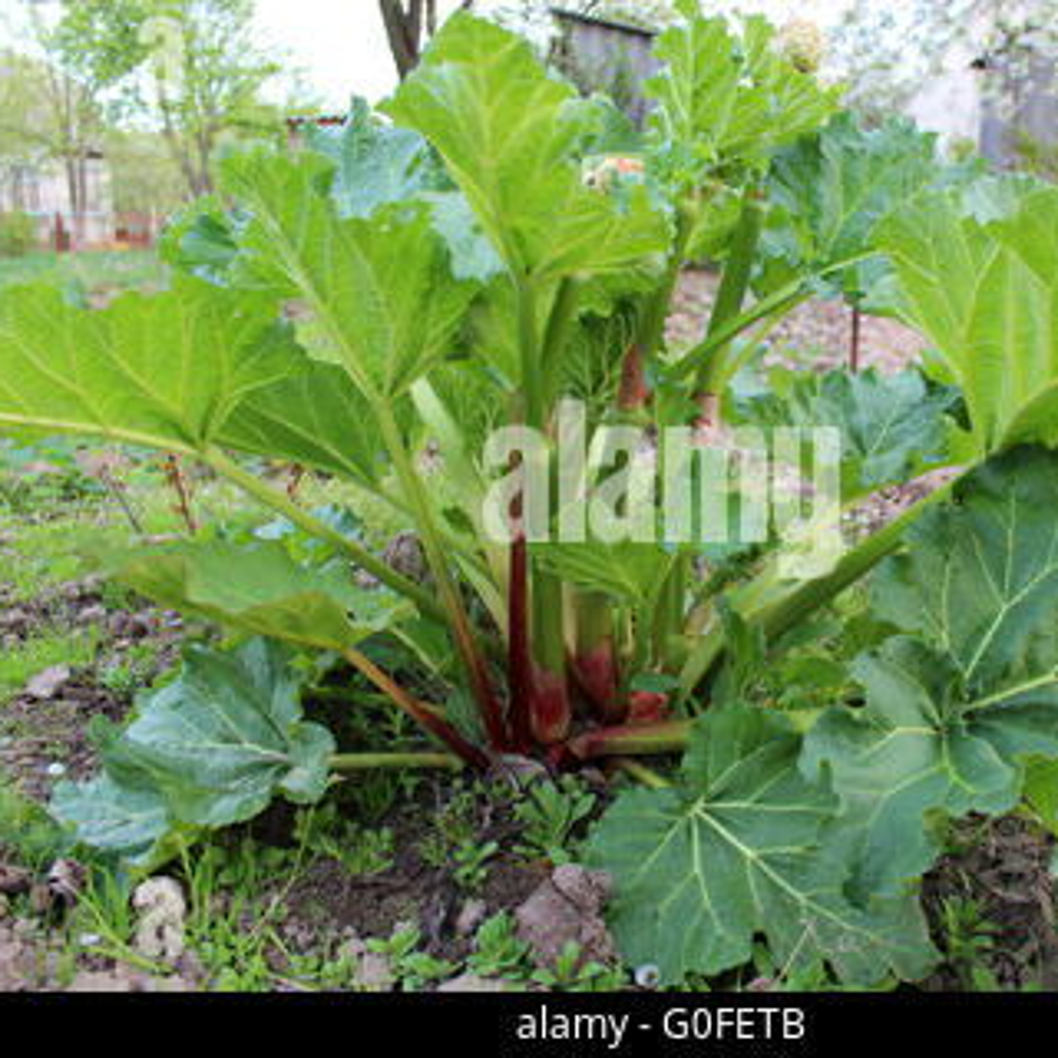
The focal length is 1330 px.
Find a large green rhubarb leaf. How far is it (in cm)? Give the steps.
Location: (745, 864)
Edge pixels: (623, 795), (927, 967)
Size in the image = √((927 - 623)² + (967 - 795)²) = 349 px
Real size ≈ 24.0 cm
Distance = focal length · real size / size in the image = 1330 · 24.0 / 349 = 91.5 cm
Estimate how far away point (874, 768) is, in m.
0.839
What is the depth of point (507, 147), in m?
0.834
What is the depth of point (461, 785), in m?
1.088
